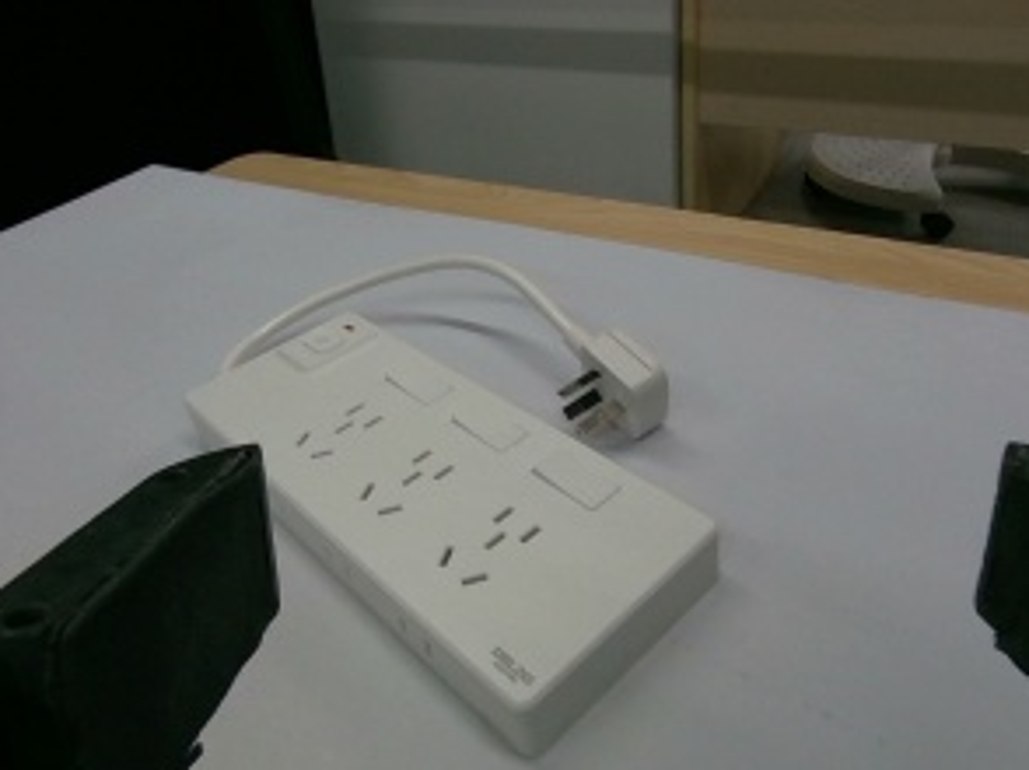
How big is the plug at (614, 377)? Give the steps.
True span ≈ 3.8 cm
Endpoints: (614, 330), (614, 428)
Apparent span = 428 − 330 = 98 px
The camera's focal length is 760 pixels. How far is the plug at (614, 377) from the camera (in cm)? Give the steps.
Distance from the camera = focal length × true span ÷ apparent span = 760 × 3.8 ÷ 98 = 29.5 cm
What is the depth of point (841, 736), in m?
0.202
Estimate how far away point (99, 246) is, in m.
0.516
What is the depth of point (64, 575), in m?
0.064
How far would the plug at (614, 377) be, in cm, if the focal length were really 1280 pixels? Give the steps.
Distance from the camera = focal length × true span ÷ apparent span = 1280 × 3.8 ÷ 98 = 49.6 cm
